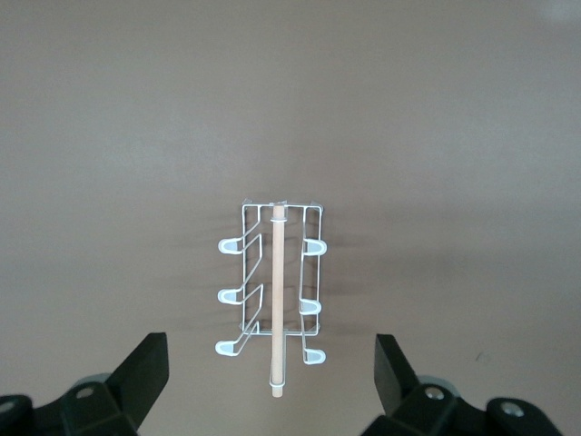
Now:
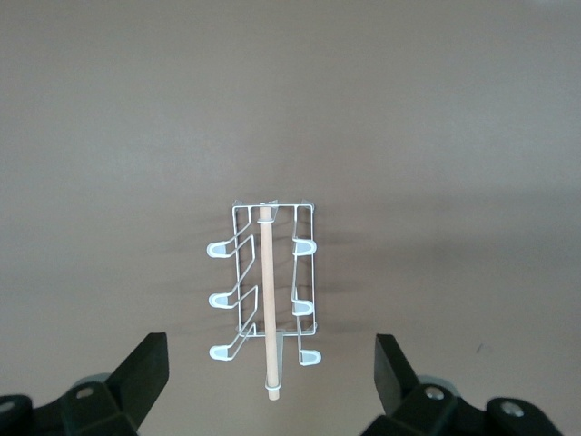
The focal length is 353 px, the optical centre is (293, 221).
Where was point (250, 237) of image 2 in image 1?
[258, 236]
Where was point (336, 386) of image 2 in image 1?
[335, 388]
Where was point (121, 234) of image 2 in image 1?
[130, 227]
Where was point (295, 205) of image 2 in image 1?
[304, 207]
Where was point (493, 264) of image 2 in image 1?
[495, 274]
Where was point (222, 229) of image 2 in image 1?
[231, 226]
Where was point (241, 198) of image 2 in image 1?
[252, 197]
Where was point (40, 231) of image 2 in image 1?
[50, 220]
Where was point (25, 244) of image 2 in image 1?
[35, 233]
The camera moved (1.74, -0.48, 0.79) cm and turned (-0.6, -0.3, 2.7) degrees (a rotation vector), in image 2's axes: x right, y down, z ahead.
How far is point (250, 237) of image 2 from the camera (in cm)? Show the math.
In image 1: (258, 236)
Lens distortion: small
Without the rotation = (258, 236) rotated by (0.6, 0.3, -2.7) degrees = (261, 234)
Parallax in x = 261 - 250 = 11 px
Pixels from centre = 261 - 293 = -32 px
Depth = (focal length * move right - pixels from centre * move ahead) / parallax = (353 * 1.74 - (-32) * 0.79) / 11 = (614.22 - (-25.28)) / 11 = 639.5 / 11 = 58.1 cm
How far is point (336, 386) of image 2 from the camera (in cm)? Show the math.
In image 1: (335, 388)
Lens distortion: small
Without the rotation = (335, 388) rotated by (0.6, 0.3, -2.7) degrees = (344, 381)
Parallax in x = 344 - 336 = 8 px, too small to triangulate
Estimated depth: about 63.7 cm
